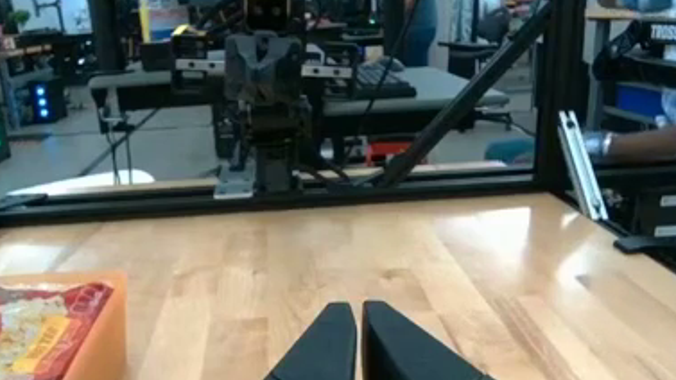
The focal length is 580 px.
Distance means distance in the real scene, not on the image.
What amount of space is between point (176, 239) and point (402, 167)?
0.977ft

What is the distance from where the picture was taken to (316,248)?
61.8 cm

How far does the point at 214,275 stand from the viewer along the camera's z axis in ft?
1.840

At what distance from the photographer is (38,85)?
4992 millimetres

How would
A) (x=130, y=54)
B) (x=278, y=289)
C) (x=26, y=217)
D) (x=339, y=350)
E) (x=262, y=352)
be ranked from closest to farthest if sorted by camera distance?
(x=339, y=350) < (x=262, y=352) < (x=278, y=289) < (x=26, y=217) < (x=130, y=54)

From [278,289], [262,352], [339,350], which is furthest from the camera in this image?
[278,289]

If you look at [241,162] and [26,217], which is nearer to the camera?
[26,217]

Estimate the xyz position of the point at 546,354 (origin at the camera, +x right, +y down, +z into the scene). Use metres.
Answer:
(0.149, 0.118, 0.416)

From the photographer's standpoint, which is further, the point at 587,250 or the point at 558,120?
the point at 558,120

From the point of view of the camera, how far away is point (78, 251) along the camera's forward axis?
632 millimetres

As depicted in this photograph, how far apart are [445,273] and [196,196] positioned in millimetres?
376

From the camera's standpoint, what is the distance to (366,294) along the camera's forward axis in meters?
0.514

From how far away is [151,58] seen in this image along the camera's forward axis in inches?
43.53

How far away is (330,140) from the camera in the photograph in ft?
3.605

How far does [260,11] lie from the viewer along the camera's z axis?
0.582 m

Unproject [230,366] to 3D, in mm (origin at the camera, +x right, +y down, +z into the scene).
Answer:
(-79, 129, 412)

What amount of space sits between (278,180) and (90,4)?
23.47 inches

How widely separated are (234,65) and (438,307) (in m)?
0.286

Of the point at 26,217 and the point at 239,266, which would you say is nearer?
the point at 239,266

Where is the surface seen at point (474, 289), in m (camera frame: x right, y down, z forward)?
(0.121, 0.090, 0.521)

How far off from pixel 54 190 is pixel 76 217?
146 millimetres

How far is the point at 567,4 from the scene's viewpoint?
2.400 feet

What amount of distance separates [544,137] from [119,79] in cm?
75.1
